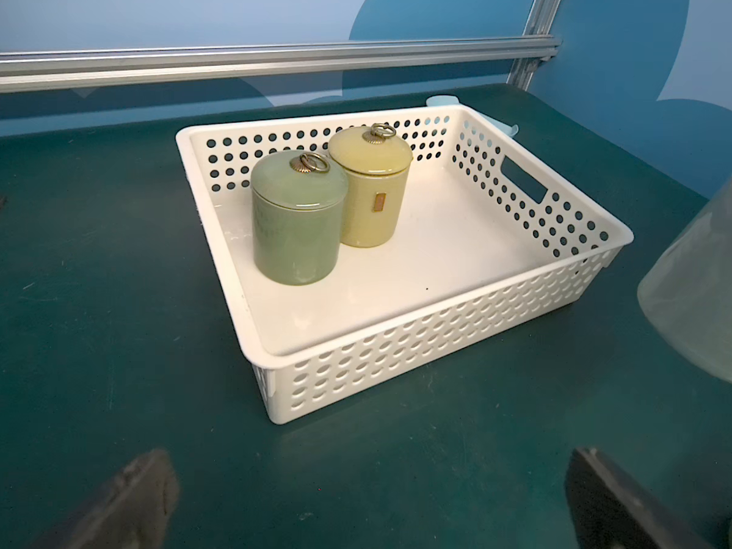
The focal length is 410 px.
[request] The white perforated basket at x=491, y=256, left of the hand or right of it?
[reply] Right.
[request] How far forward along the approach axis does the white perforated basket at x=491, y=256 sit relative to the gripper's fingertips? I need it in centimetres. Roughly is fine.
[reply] 30 cm.
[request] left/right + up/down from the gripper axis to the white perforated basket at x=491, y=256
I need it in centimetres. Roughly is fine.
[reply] Right: 12 cm, down: 13 cm.
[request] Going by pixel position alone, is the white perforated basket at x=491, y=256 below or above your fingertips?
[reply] Above.
